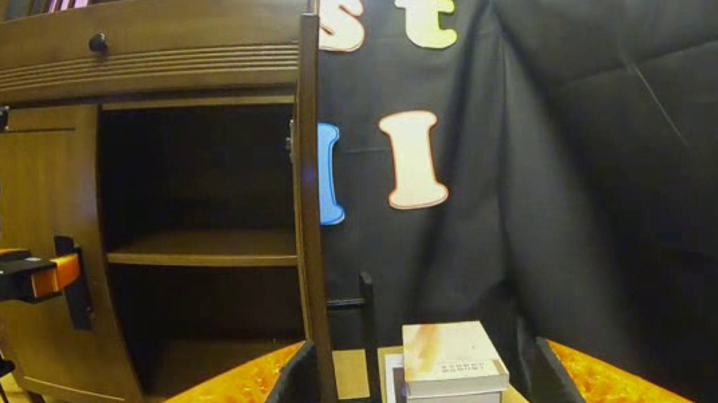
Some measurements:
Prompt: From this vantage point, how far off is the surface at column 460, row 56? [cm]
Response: 128.7 centimetres.

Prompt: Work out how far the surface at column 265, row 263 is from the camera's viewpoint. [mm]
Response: Depth: 541 millimetres.

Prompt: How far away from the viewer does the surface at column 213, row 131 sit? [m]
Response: It's about 0.846 metres away.

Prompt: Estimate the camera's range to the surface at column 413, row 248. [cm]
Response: The surface at column 413, row 248 sits about 122.8 centimetres away.

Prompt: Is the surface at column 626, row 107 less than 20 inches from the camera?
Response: Nope.

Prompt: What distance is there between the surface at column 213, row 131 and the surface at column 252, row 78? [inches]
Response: Looks like 15.5 inches.

